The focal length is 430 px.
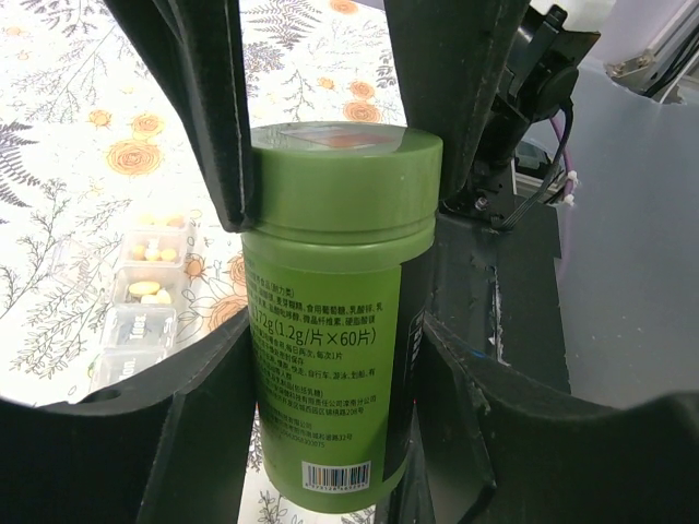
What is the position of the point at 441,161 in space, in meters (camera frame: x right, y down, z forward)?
(0.026, -0.027, 0.109)

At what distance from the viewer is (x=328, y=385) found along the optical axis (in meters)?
0.103

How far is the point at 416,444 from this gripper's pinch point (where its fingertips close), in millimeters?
159

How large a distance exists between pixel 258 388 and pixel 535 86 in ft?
1.056

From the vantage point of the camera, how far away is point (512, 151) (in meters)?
0.408

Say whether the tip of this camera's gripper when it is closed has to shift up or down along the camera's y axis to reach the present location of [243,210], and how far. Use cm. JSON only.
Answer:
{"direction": "up", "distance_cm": 3.0}

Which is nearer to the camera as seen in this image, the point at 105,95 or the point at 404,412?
the point at 404,412

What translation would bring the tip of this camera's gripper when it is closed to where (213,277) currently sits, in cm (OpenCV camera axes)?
(-8.8, -1.0, 15.0)

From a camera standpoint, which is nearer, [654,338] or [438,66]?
[438,66]

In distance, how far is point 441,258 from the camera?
13.93 inches

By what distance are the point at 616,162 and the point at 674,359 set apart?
0.243 m

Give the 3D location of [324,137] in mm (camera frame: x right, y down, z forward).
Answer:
(-4, -30, 101)

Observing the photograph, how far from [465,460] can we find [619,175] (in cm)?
49.9

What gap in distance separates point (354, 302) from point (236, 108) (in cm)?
4.6

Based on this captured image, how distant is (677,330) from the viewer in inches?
14.16

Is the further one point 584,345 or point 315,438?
point 584,345

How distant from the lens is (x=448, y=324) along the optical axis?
1.052 ft

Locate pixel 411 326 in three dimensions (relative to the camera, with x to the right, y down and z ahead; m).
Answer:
(0.017, 0.015, 0.106)

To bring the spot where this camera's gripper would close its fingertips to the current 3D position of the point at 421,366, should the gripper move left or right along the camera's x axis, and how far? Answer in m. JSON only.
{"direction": "right", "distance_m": 0.024}

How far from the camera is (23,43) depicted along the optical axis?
15.54 inches

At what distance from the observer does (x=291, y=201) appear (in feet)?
0.284

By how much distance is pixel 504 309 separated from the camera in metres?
0.334

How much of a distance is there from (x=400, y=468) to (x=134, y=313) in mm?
203

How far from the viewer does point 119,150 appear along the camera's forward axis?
13.65 inches

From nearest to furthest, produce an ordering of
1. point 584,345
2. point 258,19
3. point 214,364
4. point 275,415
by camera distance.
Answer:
point 214,364, point 275,415, point 584,345, point 258,19

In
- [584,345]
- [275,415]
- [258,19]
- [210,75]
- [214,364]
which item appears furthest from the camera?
[258,19]

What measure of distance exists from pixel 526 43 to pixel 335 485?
32.5cm
